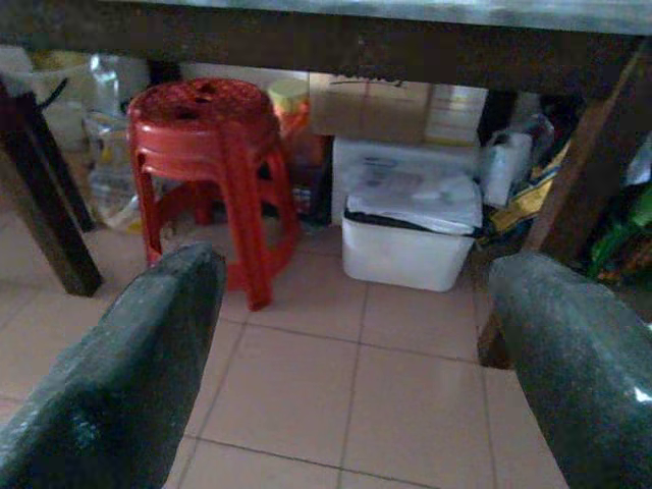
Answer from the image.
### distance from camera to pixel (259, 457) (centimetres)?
77.2 centimetres.

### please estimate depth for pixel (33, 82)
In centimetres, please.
107.0 centimetres.

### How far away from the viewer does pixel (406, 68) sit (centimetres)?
52.0 centimetres.

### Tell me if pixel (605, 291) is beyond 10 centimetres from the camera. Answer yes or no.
No.

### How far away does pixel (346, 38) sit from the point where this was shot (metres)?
0.507 metres.

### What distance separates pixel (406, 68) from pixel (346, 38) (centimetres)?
8.4 centimetres.

